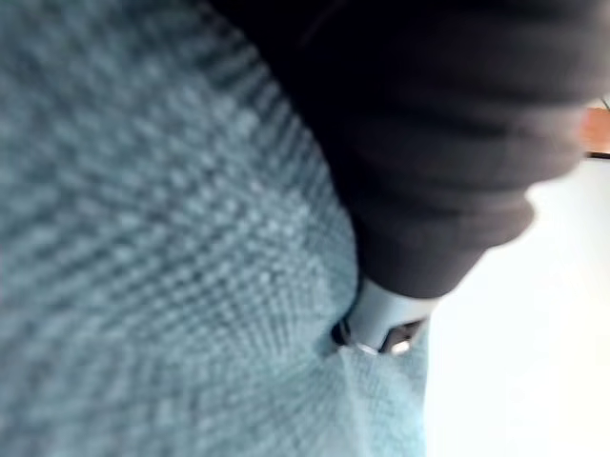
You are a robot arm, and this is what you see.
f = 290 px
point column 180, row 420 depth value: 4cm
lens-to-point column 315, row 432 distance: 6cm
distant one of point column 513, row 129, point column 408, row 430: point column 408, row 430
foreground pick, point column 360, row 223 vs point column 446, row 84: point column 446, row 84
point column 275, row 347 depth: 5cm
